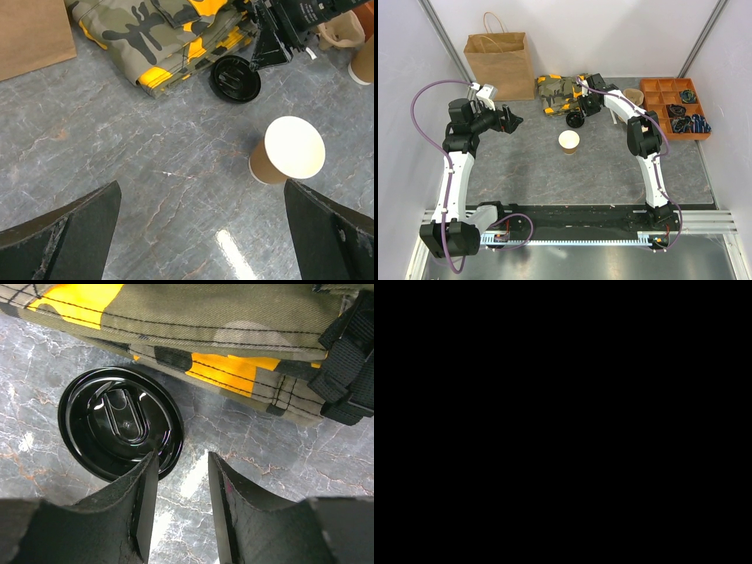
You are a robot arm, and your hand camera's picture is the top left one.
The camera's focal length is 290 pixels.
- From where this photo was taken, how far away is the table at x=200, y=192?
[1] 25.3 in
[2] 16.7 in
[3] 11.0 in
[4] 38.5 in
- 2
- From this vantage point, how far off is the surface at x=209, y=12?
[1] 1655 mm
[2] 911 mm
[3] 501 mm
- 3
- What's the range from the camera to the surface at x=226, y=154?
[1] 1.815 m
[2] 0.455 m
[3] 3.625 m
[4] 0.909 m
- 2
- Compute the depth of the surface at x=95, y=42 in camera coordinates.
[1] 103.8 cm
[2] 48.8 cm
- 2
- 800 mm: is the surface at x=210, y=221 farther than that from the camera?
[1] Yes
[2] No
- 2
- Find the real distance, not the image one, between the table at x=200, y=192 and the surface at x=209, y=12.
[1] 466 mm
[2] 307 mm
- 2
